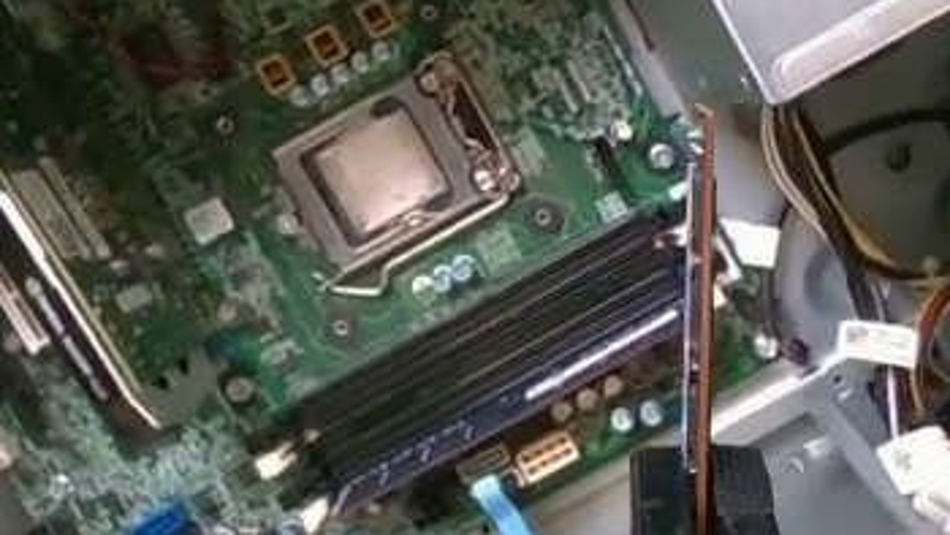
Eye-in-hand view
Tell me the distance between the processor socket near column 405, row 167 and the motherboard near column 261, row 199. Measure in cm. Tell me briefly.

Straight line: 4.9 cm.

Teleop here, how wide is the processor socket so I can set the jaws, in cm? Tell me briefly.

Probably around 6.7 cm.

What depth would a depth sensor at the camera report for the processor socket, in cm? Answer in a sentence.

It's 34.3 cm away.

Compute the depth of the motherboard in camera coordinates. Measure in cm. Answer in a sentence.

That's 34.7 cm.

